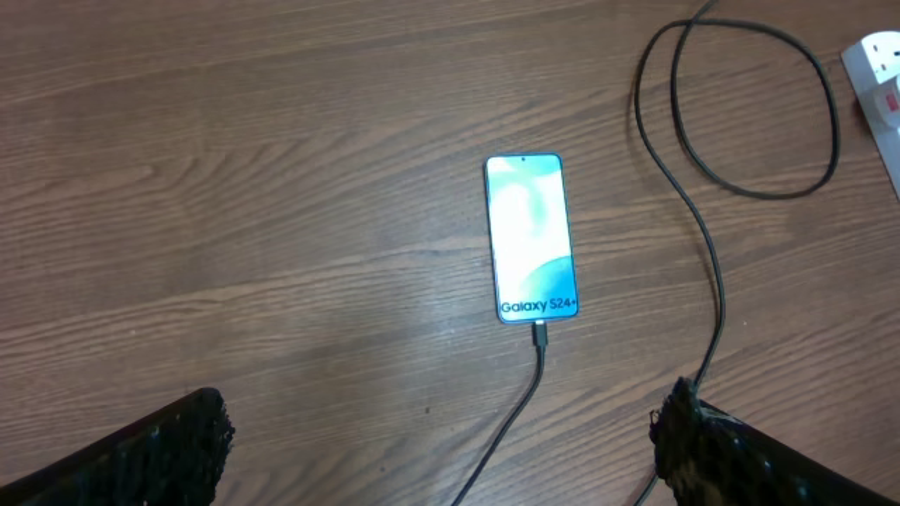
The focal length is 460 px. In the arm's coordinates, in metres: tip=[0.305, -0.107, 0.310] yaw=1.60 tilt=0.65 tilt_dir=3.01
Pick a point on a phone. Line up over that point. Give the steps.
Phone: pixel (536, 286)
Going straight down, the gripper lands at: (407, 355)
Gap right in the image ≈ 0.117 m
Gap up in the image ≈ 0.063 m
Image right, in the arm's axes = (cos(yaw), sin(yaw)) = (cos(1.60), sin(1.60)) = (-0.029, 1.000)
Image up, in the arm's axes = (-sin(yaw), cos(yaw)) = (-1.000, -0.029)
Move = gap right × image right + gap up × image up = 0.117 × (-0.029, 1.000) + 0.063 × (-1.000, -0.029) = (-0.066, 0.115) m
New position = tip + move = (0.305, -0.107) + (-0.066, 0.115) = (0.239, 0.008) m
Length of the move = √((-0.066)² + 0.115²) = 0.133 m
Lined up already (within 0.02 m)? 0.133 ≥ 0.02, so no
